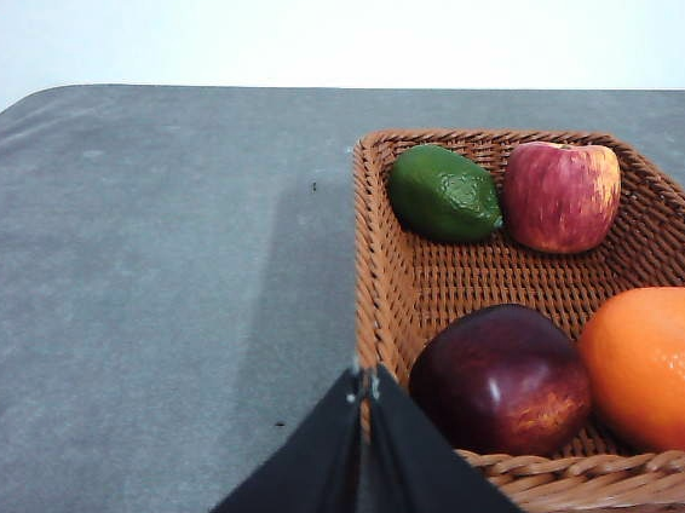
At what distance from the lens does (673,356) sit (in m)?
0.197

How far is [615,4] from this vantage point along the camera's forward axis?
2.085 feet

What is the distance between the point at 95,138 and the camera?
55.5cm

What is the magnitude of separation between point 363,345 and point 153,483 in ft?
0.360

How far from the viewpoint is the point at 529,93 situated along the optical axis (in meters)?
0.689

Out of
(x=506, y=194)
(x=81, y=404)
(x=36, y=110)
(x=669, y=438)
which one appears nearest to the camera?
(x=669, y=438)

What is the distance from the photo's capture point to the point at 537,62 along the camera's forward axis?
675 millimetres

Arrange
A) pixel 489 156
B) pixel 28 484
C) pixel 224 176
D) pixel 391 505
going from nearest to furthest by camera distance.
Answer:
pixel 391 505, pixel 28 484, pixel 489 156, pixel 224 176

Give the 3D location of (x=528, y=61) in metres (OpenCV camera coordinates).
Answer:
(0.232, -0.244, 0.676)

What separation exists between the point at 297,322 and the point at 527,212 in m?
0.154

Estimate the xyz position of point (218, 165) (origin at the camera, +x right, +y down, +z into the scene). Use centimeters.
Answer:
(-11.2, -8.3, 50.3)

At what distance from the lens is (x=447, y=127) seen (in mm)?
585

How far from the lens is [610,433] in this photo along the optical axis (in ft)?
0.749

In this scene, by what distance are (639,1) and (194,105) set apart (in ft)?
1.760

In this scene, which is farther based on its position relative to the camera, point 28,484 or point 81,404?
point 81,404

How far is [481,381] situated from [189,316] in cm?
19.3

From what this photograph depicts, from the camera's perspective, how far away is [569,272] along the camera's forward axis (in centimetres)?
34.0

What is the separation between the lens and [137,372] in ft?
0.953

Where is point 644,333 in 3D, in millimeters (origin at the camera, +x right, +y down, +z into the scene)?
(117, 30, 209)

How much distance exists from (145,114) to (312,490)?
608 millimetres

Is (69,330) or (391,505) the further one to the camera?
(69,330)

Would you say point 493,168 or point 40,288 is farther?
point 493,168

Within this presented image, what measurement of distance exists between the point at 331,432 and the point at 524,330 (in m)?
0.131
